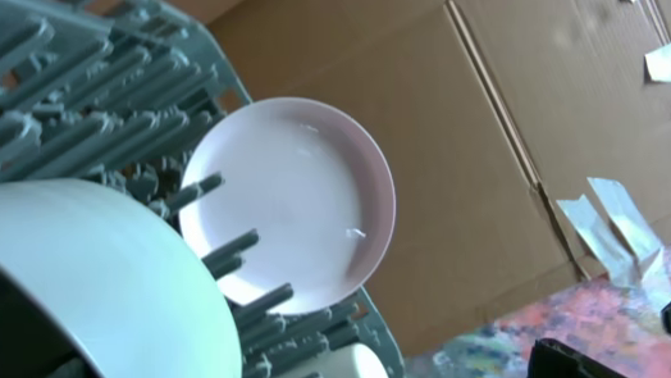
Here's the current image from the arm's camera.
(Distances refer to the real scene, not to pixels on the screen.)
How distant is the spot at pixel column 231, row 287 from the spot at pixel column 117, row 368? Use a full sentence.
Taking depth into account, the spot at pixel column 117, row 368 and the spot at pixel column 231, row 287 are 26.5 cm apart.
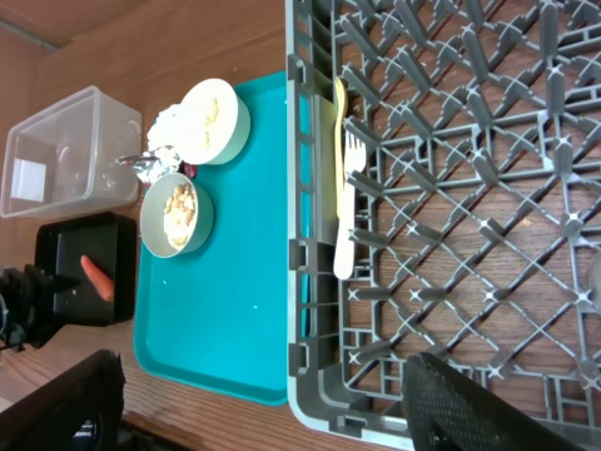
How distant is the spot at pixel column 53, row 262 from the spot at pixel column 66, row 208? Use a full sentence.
Taking depth into account, the spot at pixel column 66, row 208 and the spot at pixel column 53, row 262 are 17.7 cm apart.
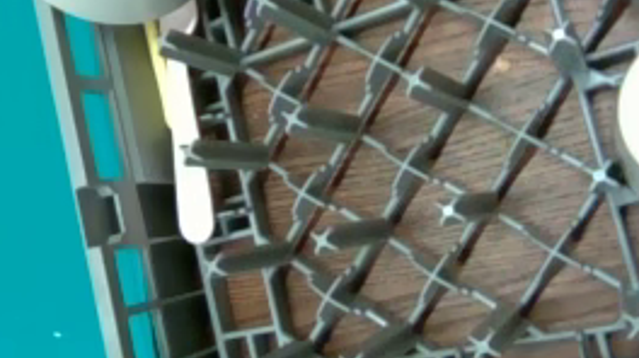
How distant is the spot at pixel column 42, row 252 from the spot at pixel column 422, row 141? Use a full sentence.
Taking depth into account, the spot at pixel column 422, row 141 and the spot at pixel column 42, row 252 are 25.4 cm apart.
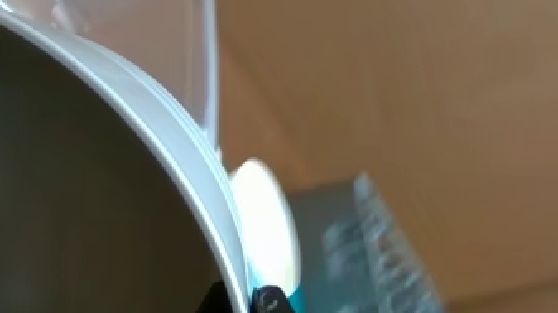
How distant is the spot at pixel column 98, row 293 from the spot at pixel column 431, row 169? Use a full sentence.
Taking depth into account, the spot at pixel column 431, row 169 and the spot at pixel column 98, row 293 are 83.2 cm apart.
